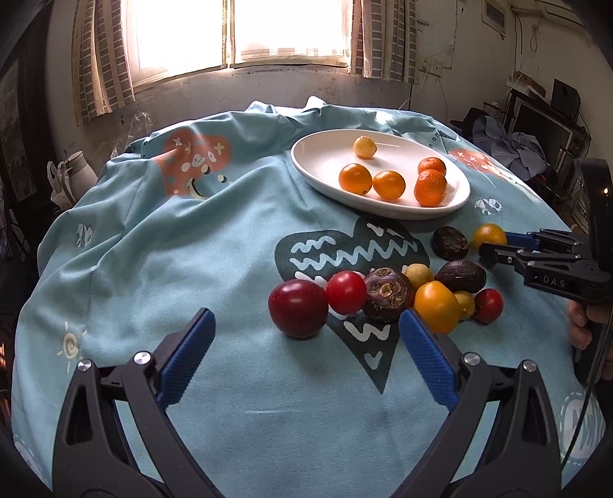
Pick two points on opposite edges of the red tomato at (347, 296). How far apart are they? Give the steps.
Actual size ≈ 3.0 cm
Endpoints: (340, 271), (352, 314)
Size in pixels = √((352 − 340)² + (314 − 271)²) = 45 px
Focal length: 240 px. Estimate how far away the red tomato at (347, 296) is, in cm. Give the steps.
Depth = focal length × actual size ÷ size in pixels = 240 × 3.0 ÷ 45 = 16.0 cm
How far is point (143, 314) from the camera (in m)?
0.152
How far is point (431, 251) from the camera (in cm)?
21.5
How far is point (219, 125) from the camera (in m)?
0.323
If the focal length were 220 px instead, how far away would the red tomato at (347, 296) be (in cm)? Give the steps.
Depth = focal length × actual size ÷ size in pixels = 220 × 3.0 ÷ 45 = 14.7 cm
